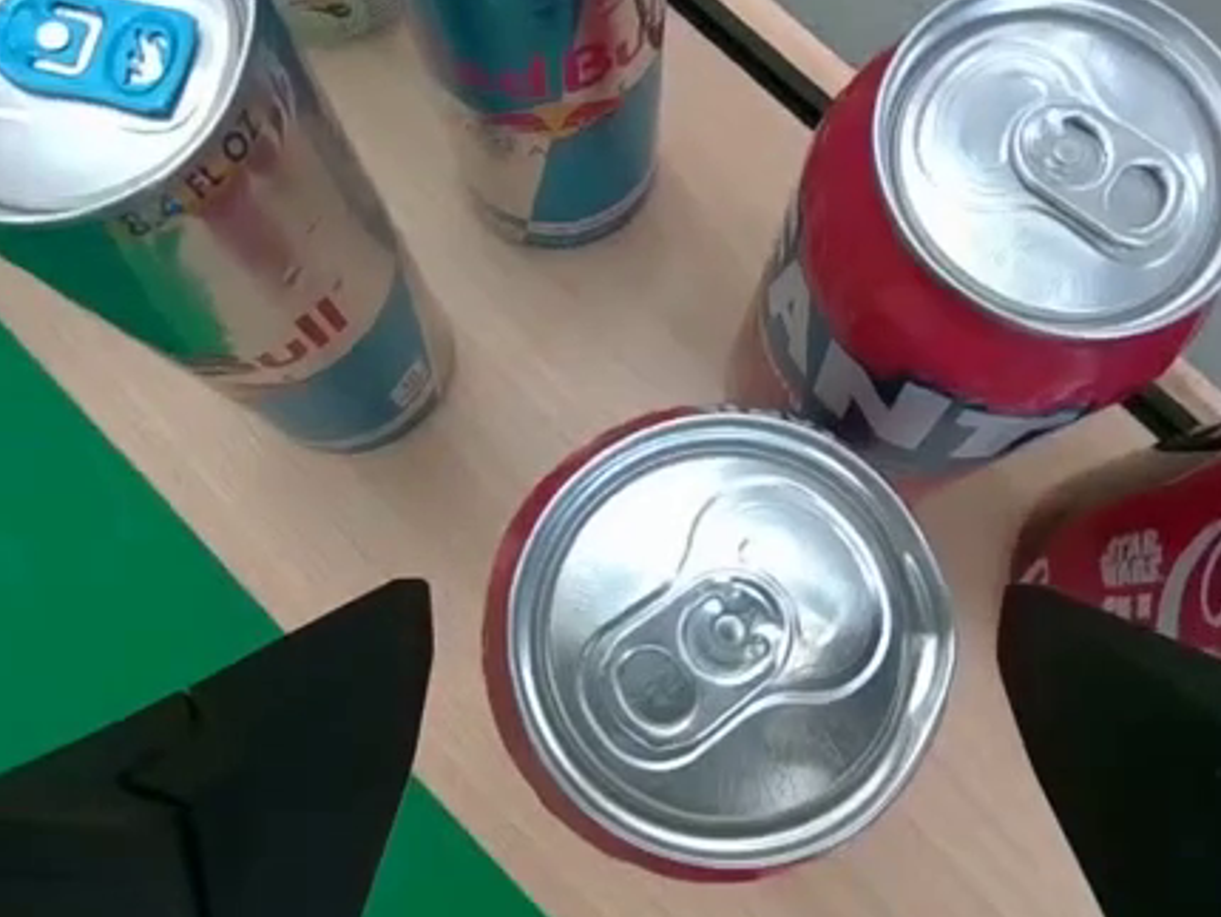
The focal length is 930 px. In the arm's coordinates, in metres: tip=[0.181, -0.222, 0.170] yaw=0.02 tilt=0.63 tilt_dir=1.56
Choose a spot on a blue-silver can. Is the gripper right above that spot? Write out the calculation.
Blue-silver can: pixel (171, 191)
Going straight down, the gripper lands at: (721, 622)
Error right in the picture ≈ -0.068 m
Error up in the picture ≈ 0.051 m
Picture right, in the arm's axes = (cos(yaw), sin(yaw)) = (cos(0.02), sin(0.02)) = (1.000, 0.020)
Picture up, in the arm's axes = (-sin(yaw), cos(yaw)) = (-0.020, 1.000)
Move = error right × picture right + error up × picture up = -0.068 × (1.000, 0.020) + 0.051 × (-0.020, 1.000) = (-0.069, 0.050) m
New position = tip + move = (0.181, -0.222) + (-0.069, 0.050) = (0.112, -0.172) m
Length of the move = √((-0.069)² + 0.050²) = 0.085 m
Lined up (within 0.02 m)? 0.085 ≥ 0.02, so no
